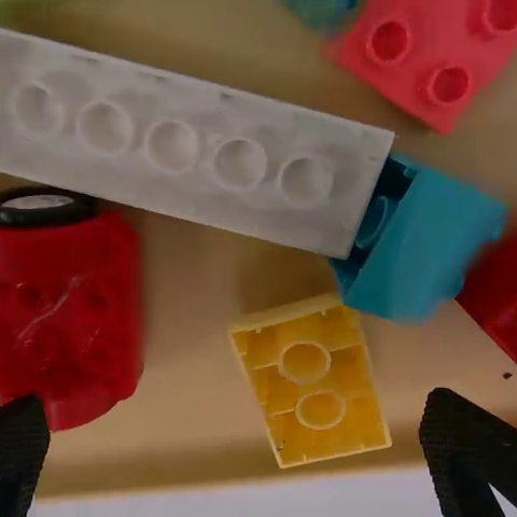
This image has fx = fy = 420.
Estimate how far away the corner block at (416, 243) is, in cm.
8.6
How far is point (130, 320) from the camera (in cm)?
11.3
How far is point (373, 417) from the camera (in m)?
0.11
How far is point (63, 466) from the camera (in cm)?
16.0
